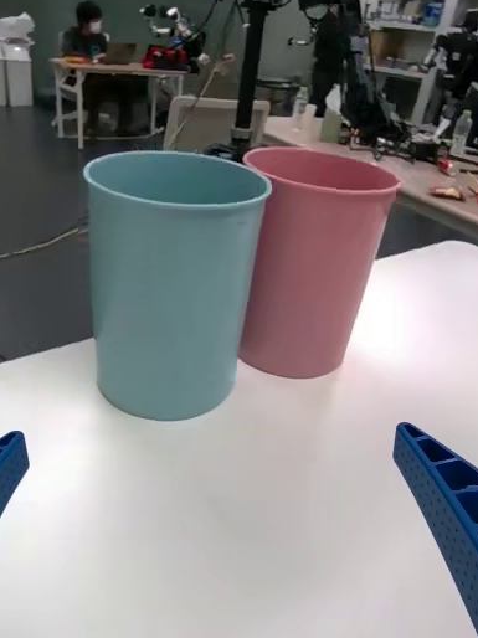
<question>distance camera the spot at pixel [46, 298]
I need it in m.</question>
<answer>The spot at pixel [46, 298] appears at a camera distance of 2.185 m.</answer>
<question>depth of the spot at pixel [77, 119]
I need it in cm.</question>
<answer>In this image, the depth of the spot at pixel [77, 119] is roughly 450.2 cm.</answer>
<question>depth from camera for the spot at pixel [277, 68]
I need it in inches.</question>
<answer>The spot at pixel [277, 68] sits 252.3 in from the camera.</answer>
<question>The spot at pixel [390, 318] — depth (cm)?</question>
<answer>The depth of the spot at pixel [390, 318] is 70.8 cm.</answer>
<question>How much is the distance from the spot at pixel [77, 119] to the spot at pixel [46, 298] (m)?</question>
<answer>A string stretched from the spot at pixel [77, 119] to the spot at pixel [46, 298] would measure 3.009 m.</answer>
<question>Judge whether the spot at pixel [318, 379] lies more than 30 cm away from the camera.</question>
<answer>yes</answer>
